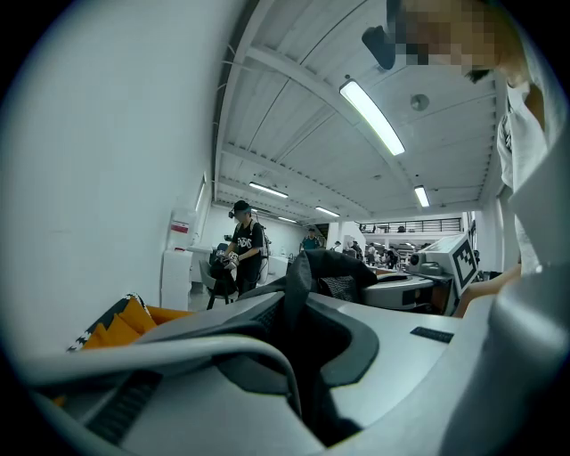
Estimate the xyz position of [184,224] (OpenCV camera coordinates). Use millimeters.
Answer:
(-1057, -21, 1220)

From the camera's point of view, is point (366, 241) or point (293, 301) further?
point (366, 241)

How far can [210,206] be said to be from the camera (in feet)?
15.510

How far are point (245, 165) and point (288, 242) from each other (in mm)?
3287

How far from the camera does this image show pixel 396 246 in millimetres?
3966

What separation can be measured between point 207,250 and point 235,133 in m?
2.218

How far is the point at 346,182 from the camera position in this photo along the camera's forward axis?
3.214 meters

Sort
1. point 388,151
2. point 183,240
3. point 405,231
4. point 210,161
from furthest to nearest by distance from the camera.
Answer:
1. point 405,231
2. point 210,161
3. point 388,151
4. point 183,240

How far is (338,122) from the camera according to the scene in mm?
1565

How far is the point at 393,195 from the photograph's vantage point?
3.163 m

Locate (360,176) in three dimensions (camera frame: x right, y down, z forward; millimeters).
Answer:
(1740, -1172, 2801)

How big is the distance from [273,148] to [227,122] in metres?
0.985

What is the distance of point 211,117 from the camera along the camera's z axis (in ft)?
4.819

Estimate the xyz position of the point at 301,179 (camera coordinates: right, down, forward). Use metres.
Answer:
(0.405, -1.218, 3.324)

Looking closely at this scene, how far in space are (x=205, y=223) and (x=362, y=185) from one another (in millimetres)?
5353

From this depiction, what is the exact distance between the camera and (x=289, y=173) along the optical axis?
313.7 centimetres

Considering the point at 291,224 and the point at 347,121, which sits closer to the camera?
the point at 347,121

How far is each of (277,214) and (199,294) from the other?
3714mm

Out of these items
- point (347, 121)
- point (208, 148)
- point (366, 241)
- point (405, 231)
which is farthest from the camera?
point (366, 241)

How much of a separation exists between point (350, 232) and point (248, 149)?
449.2 centimetres

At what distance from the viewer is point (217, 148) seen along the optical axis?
7.404 ft

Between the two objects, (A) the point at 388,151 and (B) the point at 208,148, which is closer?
(A) the point at 388,151

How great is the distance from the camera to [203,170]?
232.5cm
